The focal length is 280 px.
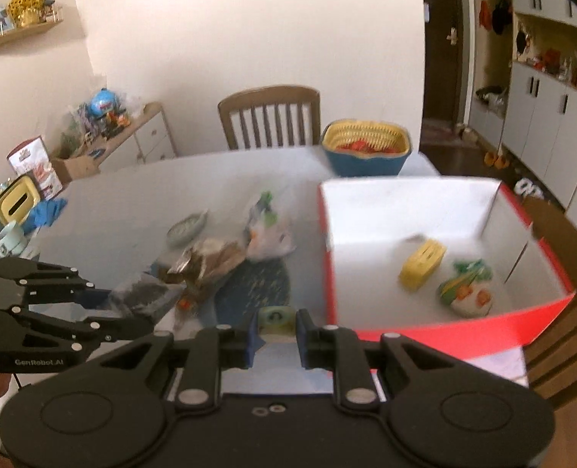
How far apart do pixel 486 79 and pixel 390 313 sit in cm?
318.0

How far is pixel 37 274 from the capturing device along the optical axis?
157 millimetres

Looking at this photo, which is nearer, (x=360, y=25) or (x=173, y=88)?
(x=360, y=25)

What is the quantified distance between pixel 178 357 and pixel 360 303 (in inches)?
11.70

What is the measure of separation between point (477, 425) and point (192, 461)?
56mm

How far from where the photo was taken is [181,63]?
1.11 meters

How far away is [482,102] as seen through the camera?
2145 mm

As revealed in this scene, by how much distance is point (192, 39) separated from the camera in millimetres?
1040

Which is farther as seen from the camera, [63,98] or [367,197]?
[63,98]

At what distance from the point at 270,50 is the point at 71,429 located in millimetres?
1368

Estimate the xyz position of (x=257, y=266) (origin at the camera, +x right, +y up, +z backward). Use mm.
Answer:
(-45, -48, -414)

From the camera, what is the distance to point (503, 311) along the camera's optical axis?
29.9cm

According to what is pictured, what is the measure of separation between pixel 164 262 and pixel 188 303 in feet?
0.40

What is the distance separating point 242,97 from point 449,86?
251.9 cm

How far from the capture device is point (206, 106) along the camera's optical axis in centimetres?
127.3

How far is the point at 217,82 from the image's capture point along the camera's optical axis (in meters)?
1.19

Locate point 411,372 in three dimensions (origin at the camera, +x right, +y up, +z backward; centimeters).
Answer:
(3.2, -3.5, -6.3)

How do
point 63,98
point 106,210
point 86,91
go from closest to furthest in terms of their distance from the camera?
point 106,210
point 63,98
point 86,91

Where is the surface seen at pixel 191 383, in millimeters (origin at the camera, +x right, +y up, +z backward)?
(-23, -35, -58)

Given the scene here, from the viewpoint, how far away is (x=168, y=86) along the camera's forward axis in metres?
1.19

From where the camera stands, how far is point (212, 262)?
0.37m

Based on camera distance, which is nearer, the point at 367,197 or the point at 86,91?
the point at 367,197

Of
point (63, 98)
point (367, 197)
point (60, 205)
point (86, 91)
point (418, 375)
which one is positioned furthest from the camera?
point (86, 91)
